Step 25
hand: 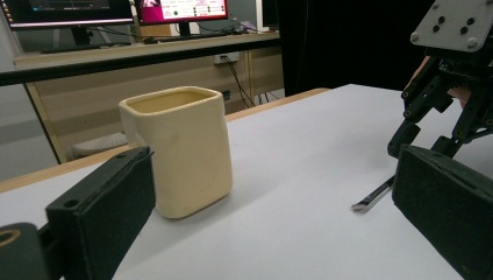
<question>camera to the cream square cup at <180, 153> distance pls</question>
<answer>0.220 m</answer>
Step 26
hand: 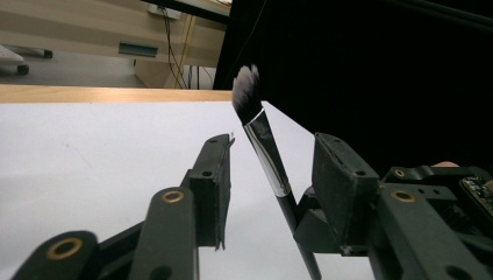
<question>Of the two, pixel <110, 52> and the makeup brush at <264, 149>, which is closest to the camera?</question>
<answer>the makeup brush at <264, 149></answer>
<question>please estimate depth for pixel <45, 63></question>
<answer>1.698 m</answer>
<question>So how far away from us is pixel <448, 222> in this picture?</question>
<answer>0.140 m</answer>
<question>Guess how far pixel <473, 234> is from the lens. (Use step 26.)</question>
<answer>0.128 m</answer>
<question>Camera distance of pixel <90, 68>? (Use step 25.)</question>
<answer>0.946 m</answer>
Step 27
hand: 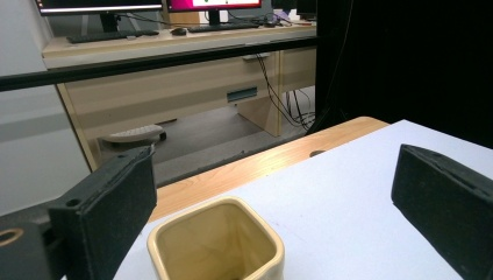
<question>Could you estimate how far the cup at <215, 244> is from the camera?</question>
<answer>0.232 m</answer>
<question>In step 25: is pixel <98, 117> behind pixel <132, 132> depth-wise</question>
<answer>yes</answer>
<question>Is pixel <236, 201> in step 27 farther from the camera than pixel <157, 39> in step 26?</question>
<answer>no</answer>
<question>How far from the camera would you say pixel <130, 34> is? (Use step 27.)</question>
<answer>1.344 m</answer>
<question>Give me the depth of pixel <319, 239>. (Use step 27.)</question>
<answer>0.312 m</answer>
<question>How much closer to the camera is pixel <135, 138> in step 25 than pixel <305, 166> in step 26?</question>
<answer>0.210 m</answer>
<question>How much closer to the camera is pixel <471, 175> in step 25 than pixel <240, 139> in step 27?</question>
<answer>1.817 m</answer>
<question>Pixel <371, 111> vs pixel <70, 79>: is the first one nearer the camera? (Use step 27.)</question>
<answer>no</answer>
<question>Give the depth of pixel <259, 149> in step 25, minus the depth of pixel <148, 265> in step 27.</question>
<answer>0.083 m</answer>
